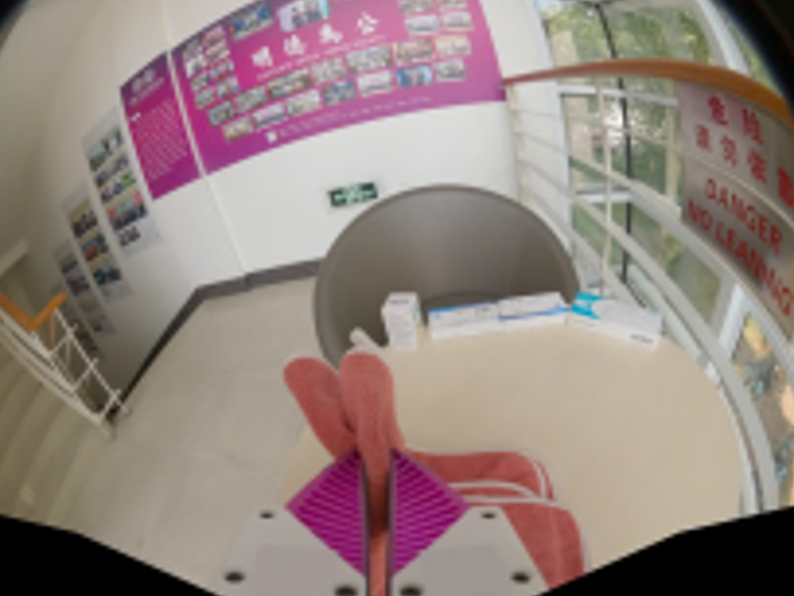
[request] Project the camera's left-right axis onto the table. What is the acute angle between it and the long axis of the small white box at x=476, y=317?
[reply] ~5 deg
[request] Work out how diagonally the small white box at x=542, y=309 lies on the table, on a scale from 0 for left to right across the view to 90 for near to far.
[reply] ~3 deg
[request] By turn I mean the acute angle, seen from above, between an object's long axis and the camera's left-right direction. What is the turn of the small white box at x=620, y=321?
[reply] ~35 deg
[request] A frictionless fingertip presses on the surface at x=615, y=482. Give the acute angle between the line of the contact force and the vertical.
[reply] ~0 deg
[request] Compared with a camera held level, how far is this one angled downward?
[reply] ~31 deg
